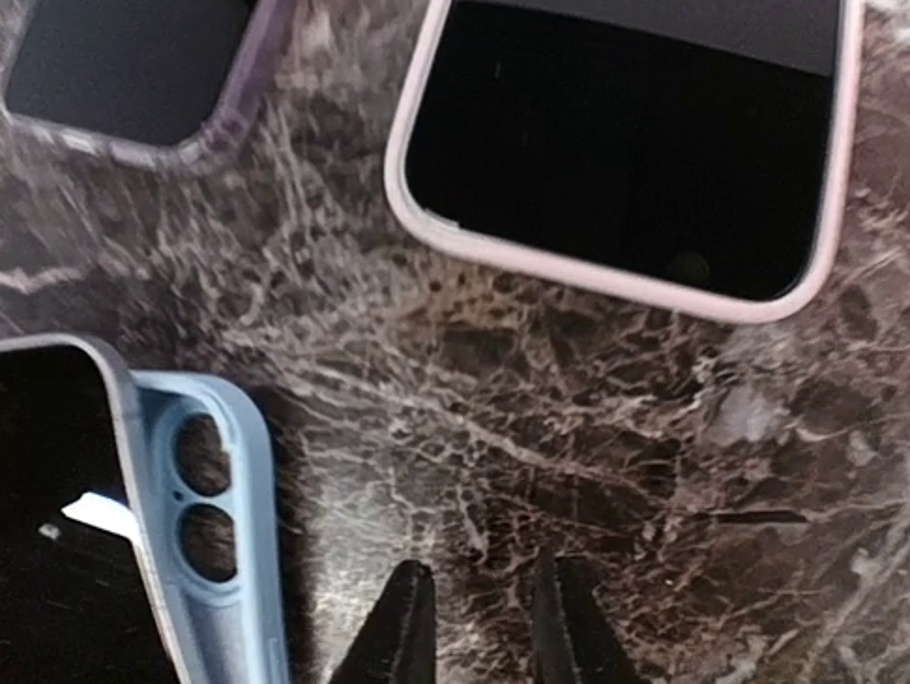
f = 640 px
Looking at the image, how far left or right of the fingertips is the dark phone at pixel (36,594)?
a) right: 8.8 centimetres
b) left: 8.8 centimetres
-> b) left: 8.8 centimetres
